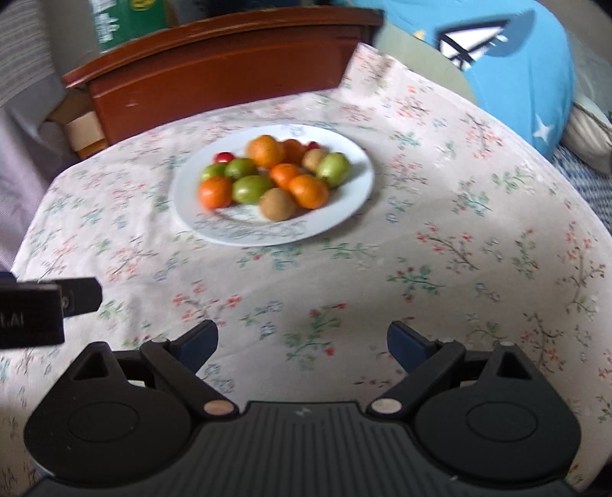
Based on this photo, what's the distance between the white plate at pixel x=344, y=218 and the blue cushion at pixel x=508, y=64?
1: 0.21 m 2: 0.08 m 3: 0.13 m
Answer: 1
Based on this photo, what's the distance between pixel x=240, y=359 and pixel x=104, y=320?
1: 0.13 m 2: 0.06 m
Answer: 1
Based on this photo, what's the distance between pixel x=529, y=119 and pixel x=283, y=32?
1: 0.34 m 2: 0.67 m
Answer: 1
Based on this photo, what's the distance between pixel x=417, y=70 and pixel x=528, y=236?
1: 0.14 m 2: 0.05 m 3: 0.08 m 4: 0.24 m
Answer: 4
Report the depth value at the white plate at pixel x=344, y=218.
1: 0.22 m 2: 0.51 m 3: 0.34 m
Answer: 1
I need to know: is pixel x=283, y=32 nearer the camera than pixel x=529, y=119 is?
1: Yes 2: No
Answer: 2
